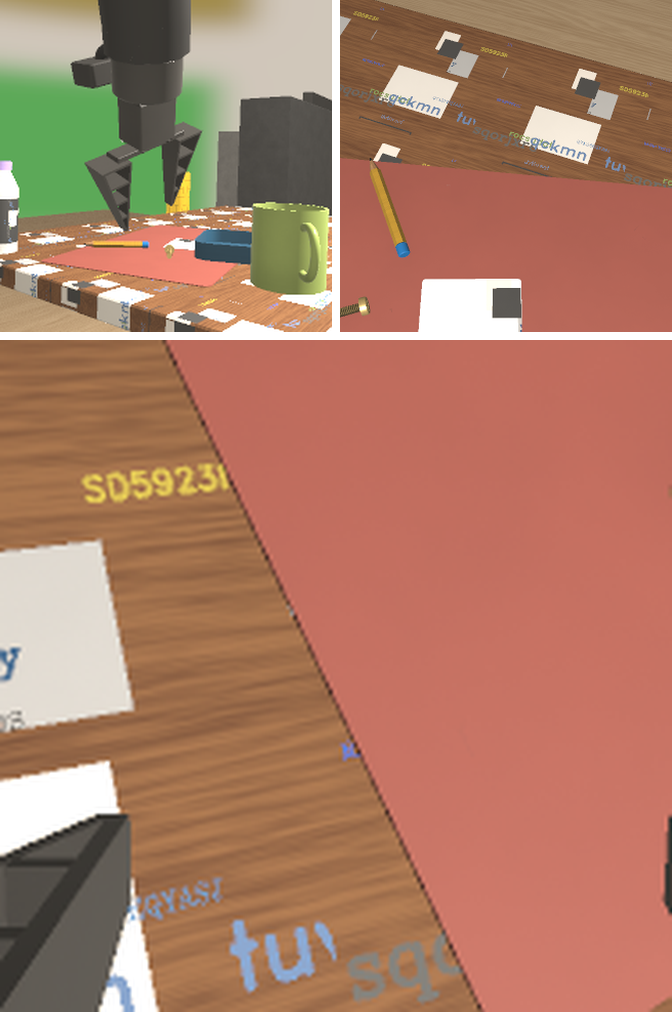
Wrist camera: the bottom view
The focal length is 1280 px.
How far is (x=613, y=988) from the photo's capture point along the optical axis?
0.853 ft

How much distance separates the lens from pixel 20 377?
23.6cm

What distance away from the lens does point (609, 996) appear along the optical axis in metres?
0.259

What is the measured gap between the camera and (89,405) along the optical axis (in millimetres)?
241

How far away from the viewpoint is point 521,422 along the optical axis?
0.277 meters

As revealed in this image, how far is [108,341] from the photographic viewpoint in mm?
244
